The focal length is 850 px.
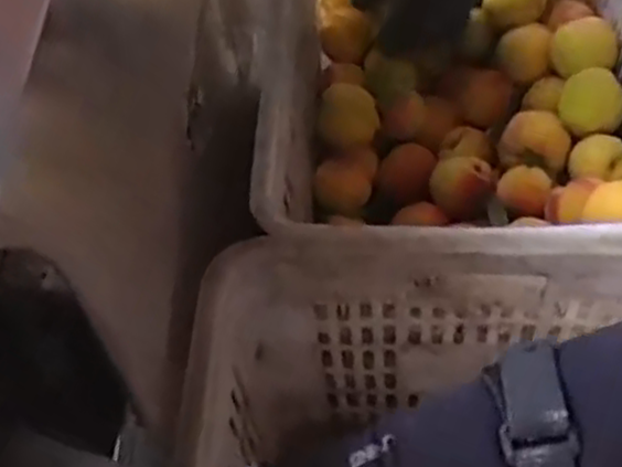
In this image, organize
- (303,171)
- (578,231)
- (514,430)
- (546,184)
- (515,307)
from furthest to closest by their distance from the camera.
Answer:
(546,184) > (303,171) > (515,307) > (578,231) > (514,430)

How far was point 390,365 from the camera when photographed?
67.4 cm

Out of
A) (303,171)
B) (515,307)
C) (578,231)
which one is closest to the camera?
(578,231)

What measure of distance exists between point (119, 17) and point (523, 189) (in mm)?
412

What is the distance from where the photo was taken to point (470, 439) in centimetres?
31.2

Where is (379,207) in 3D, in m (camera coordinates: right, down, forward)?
(0.073, -0.028, 0.884)

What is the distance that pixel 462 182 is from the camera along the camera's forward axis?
0.854 meters

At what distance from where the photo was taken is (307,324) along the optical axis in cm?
63.4

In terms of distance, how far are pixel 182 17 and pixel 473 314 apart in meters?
0.391

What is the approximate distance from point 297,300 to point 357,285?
1.87 inches

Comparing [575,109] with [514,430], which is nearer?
[514,430]

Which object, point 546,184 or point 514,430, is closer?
point 514,430

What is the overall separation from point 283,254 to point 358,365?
0.160 meters

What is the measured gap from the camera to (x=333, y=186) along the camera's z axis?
852mm

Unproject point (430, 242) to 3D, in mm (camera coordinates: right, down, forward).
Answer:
(79, 6, 556)

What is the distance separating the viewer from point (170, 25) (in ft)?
2.609

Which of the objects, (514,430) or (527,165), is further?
(527,165)

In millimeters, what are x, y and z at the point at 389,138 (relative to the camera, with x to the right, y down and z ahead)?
(83, -100, 883)

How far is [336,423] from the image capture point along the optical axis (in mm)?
752

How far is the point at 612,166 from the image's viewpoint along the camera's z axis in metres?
0.791

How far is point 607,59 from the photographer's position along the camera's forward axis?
862mm

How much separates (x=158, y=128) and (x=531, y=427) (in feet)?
2.112

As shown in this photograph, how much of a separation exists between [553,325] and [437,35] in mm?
404
